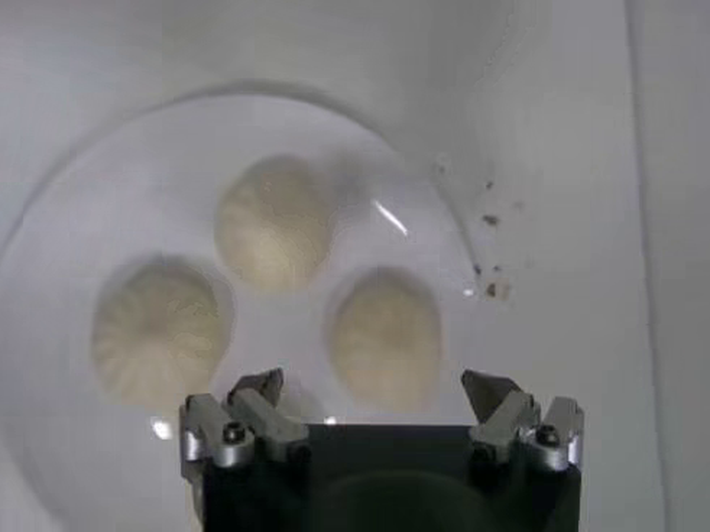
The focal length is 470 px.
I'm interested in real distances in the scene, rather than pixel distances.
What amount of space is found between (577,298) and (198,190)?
0.310m

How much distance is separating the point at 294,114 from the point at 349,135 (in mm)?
41

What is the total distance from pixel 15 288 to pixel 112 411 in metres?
0.096

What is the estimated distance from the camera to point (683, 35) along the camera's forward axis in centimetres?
42.4

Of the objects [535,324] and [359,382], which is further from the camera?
[535,324]

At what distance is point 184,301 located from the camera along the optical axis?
0.311 m

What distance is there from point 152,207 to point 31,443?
163 millimetres

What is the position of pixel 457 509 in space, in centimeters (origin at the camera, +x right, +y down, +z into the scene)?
(2.7, 6.4, 12.3)

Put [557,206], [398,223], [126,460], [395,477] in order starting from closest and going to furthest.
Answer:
[395,477] → [126,460] → [398,223] → [557,206]

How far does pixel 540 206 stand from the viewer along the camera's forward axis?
39.2cm

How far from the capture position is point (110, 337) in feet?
0.937

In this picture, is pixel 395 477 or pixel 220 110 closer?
pixel 395 477

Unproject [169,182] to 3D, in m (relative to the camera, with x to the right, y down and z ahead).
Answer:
(-0.124, -0.056, 0.317)

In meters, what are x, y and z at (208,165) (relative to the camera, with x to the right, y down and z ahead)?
(-0.100, -0.069, 0.323)

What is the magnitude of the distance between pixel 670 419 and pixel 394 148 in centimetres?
32.8

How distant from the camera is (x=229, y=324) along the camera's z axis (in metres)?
0.324

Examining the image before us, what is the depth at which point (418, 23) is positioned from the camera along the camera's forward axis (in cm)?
38.2

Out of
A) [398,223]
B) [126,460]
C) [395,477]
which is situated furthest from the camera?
[398,223]

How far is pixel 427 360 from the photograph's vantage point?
0.357m

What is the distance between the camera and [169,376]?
0.951 feet

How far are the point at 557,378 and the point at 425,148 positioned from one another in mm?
213

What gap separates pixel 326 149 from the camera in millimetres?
340

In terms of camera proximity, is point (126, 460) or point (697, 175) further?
point (697, 175)
